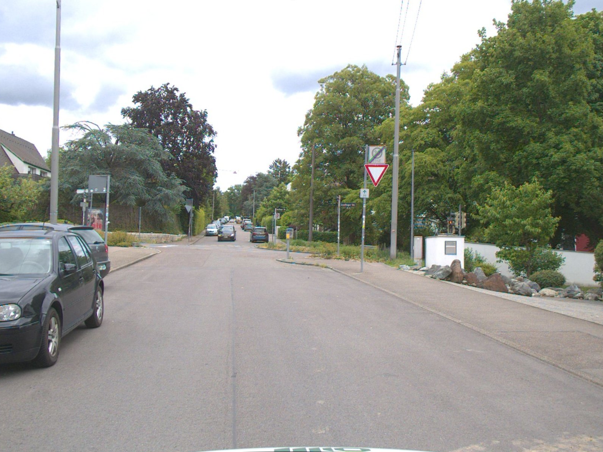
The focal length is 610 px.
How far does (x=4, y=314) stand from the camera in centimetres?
595

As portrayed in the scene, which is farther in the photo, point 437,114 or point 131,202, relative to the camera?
point 131,202

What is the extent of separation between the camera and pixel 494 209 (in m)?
25.6

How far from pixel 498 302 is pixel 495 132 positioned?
20.4 metres

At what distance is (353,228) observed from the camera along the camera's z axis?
185ft

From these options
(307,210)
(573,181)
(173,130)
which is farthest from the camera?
(173,130)

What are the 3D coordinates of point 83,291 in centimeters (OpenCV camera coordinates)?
(-291, 83, 808)

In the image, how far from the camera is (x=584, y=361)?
728cm

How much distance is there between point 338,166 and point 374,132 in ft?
14.8

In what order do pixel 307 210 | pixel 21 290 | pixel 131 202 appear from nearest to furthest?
pixel 21 290
pixel 131 202
pixel 307 210

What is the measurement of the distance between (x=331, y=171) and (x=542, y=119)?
25.9 metres

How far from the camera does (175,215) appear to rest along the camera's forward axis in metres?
70.5

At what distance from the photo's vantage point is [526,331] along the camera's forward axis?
9282 mm

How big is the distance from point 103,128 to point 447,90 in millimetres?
30395

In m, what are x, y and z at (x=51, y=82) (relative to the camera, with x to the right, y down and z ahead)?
(-8.86, -4.84, 21.36)

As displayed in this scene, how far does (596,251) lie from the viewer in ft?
68.7

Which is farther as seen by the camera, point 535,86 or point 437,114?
point 437,114

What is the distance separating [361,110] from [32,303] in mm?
51671

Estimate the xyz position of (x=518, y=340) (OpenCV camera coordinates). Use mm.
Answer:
(3016, 1524, 8547)

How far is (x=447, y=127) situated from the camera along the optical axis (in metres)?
45.8

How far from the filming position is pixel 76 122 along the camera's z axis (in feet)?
178

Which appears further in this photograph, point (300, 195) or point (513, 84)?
point (300, 195)

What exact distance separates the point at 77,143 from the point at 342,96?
25.0 metres
